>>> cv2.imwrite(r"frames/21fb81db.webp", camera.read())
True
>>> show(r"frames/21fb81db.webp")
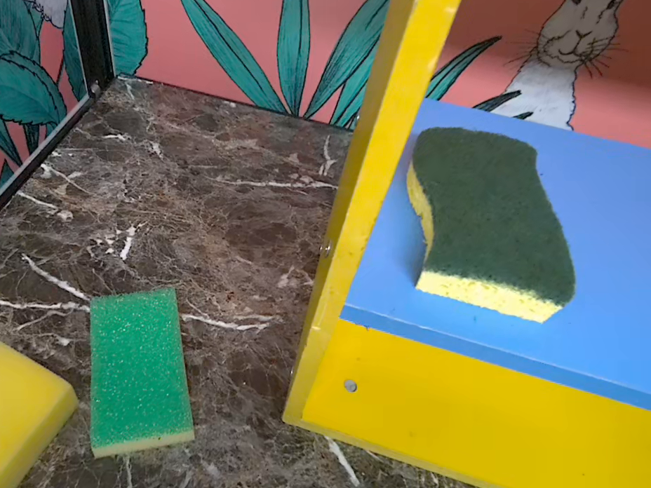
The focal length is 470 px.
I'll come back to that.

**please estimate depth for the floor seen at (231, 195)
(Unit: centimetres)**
Approx. 48.7 centimetres.

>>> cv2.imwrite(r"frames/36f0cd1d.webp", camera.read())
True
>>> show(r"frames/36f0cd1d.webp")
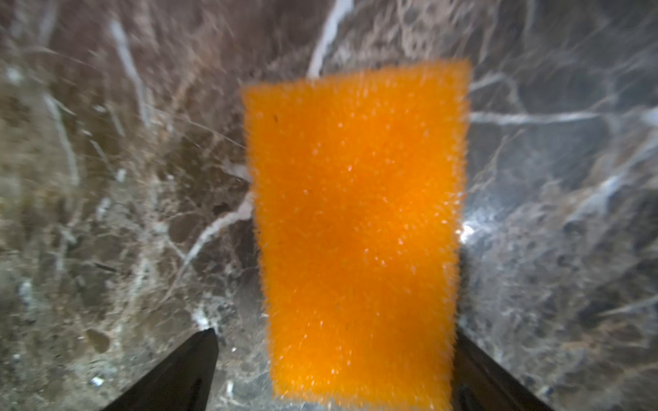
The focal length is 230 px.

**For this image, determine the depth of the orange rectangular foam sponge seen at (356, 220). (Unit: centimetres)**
Approx. 7.7 centimetres.

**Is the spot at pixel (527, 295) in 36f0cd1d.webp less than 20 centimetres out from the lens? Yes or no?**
Yes.

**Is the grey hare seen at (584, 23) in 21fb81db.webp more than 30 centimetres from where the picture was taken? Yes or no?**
Yes.

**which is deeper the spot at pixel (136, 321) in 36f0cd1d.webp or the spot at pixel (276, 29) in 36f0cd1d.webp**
The spot at pixel (136, 321) in 36f0cd1d.webp.

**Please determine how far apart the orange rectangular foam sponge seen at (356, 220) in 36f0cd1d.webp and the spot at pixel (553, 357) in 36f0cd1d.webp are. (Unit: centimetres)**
Approx. 9.9 centimetres.

